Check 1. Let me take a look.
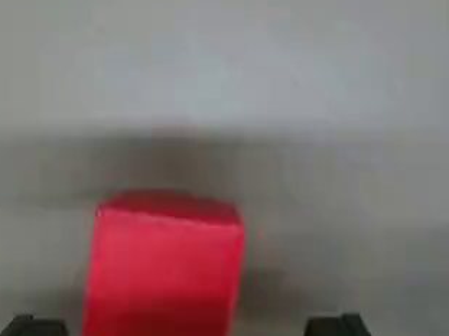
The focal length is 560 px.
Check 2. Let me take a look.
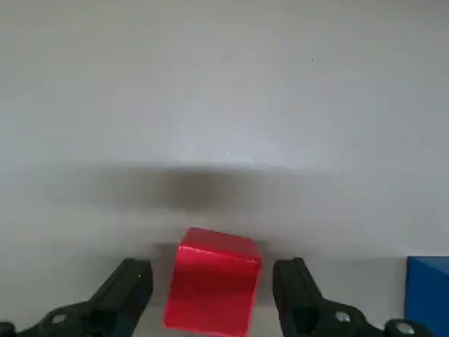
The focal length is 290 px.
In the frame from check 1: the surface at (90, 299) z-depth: 183 millimetres.
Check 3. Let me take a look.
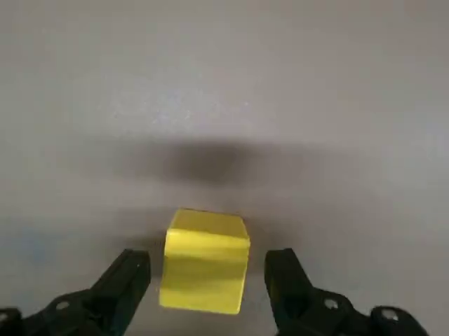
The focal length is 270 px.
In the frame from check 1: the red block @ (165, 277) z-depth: 183 millimetres.
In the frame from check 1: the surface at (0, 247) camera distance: 228 millimetres.
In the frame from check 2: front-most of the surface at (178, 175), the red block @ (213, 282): The red block @ (213, 282).
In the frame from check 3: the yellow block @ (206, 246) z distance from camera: 157 millimetres.
